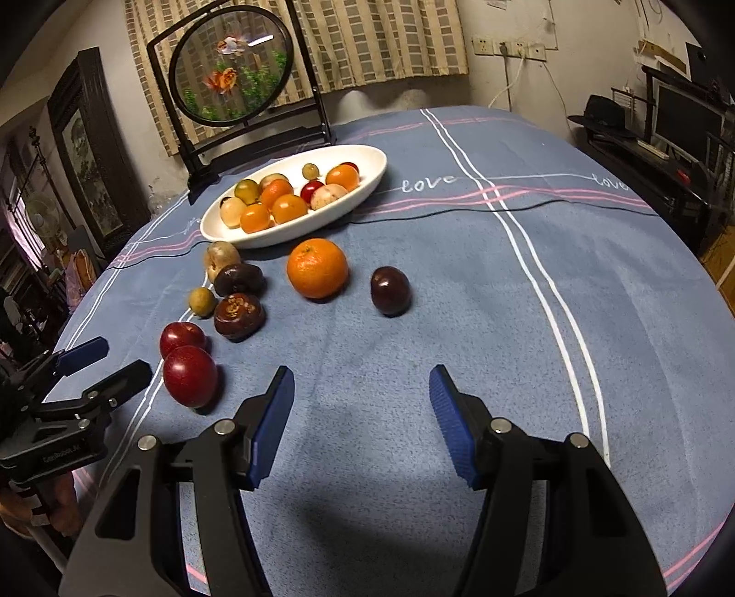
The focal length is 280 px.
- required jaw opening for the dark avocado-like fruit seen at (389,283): 1.0 in.
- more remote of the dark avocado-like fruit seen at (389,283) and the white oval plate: The white oval plate.
